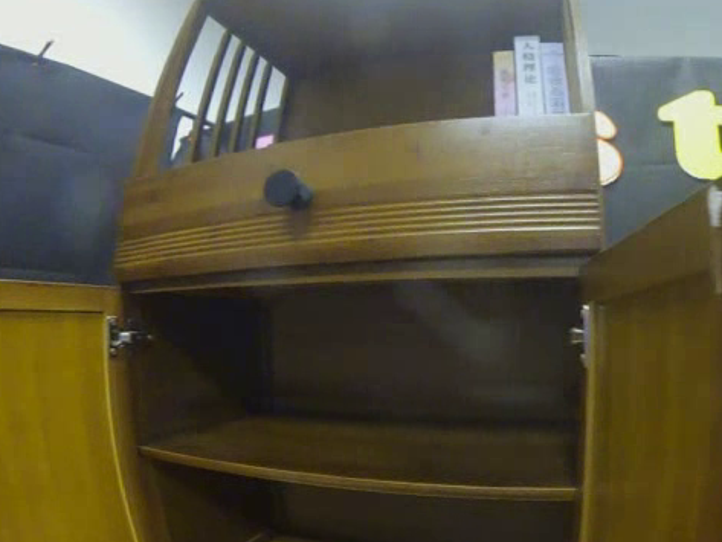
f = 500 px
Operator: For the point at (434, 367) and the point at (498, 460), which is farther from the camera?
Robot: the point at (434, 367)
Operator: Measure the point at (434, 367) to the point at (283, 14), straight line.
Robot: 73.0 centimetres
Operator: Okay, the point at (449, 179) versus the point at (283, 14): which one's closer to the camera?
Robot: the point at (449, 179)
Operator: What is the range offset of the point at (197, 414) behind the point at (388, 129)?
Robot: 19.6 centimetres
Operator: is the point at (367, 364) further away than 40 centimetres from cam
Robot: yes
Operator: Give an estimate of the distance between the point at (367, 364) and the point at (449, 179).
Robot: 43.0 centimetres
